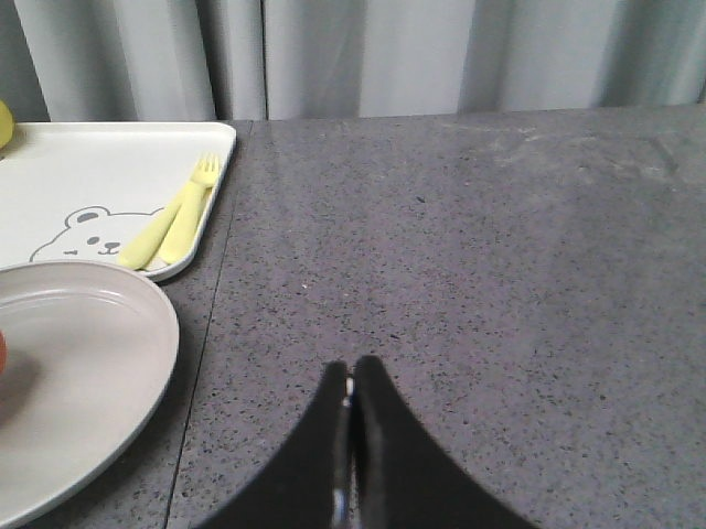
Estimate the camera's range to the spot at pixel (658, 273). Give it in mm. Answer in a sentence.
Relative to the camera, the spot at pixel (658, 273) sits at a depth of 410mm.
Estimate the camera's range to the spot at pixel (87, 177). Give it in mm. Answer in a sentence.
Relative to the camera, the spot at pixel (87, 177) sits at a depth of 525mm.
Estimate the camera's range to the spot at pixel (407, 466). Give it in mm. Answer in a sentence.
Relative to the camera, the spot at pixel (407, 466) sits at a depth of 74mm.
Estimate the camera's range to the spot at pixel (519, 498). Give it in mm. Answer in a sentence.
Relative to the camera, the spot at pixel (519, 498) sits at a depth of 269mm.
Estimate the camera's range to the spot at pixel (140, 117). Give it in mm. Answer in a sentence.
Relative to the camera, the spot at pixel (140, 117) sits at a depth of 652mm.
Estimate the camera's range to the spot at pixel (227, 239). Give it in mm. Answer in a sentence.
Relative to the camera, the spot at pixel (227, 239) sits at a depth of 448mm.
